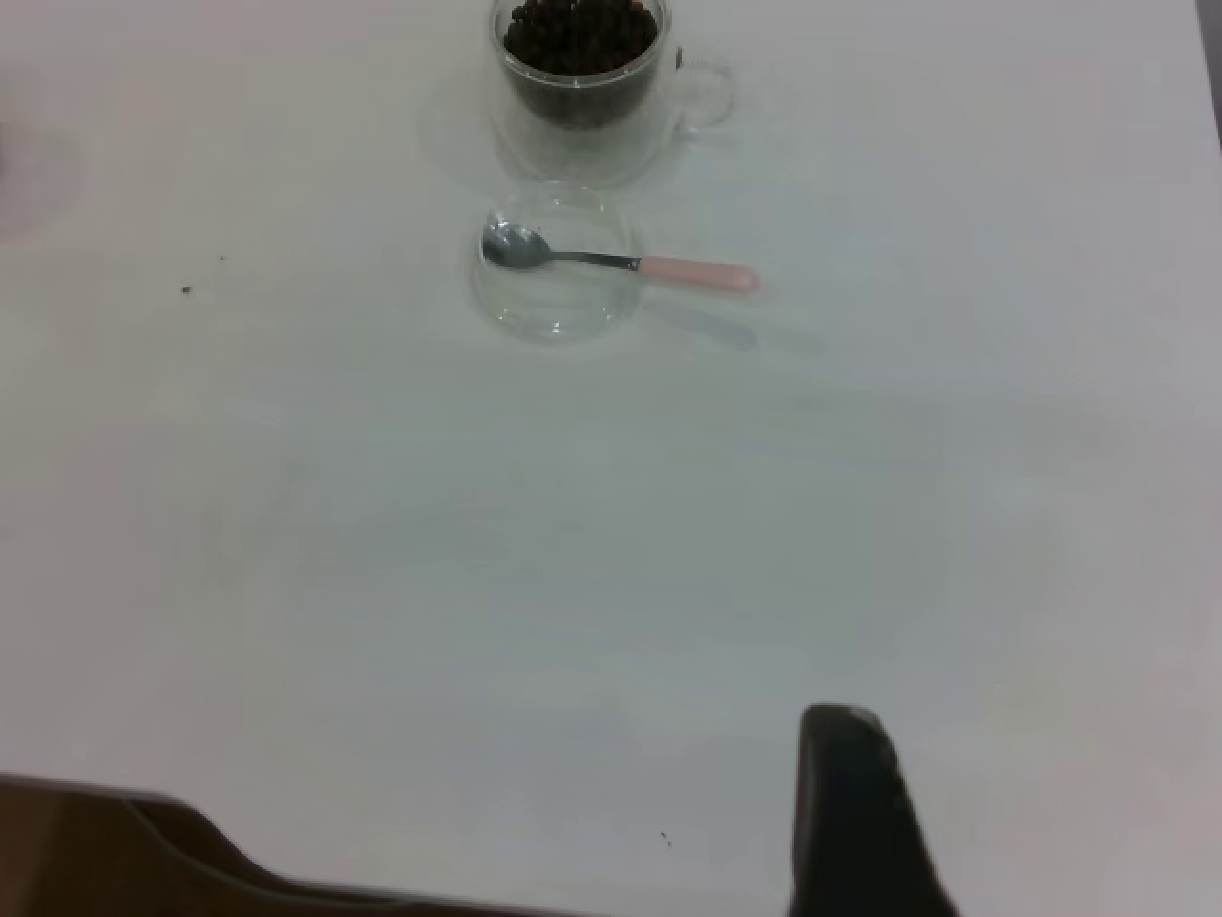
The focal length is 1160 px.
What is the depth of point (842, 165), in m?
0.598
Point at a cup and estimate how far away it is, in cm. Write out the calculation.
Location: (592, 132)
Edge pixels: (487, 93), (732, 93)
Size in the image = 732 - 487 = 245 px
Real size ≈ 13.1 cm
Distance = focal length * real size / size in the image = 1160 * 13.1 / 245 = 62.0 cm
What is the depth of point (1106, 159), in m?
0.596
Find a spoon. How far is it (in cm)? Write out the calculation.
Location: (516, 247)
Edge pixels: (484, 238), (748, 292)
Size in the image = sqrt((748 - 484)^2 + (292 - 238)^2) = 269 px
Real size ≈ 13.3 cm
Distance = focal length * real size / size in the image = 1160 * 13.3 / 269 = 57.4 cm
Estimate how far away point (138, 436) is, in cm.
53.4
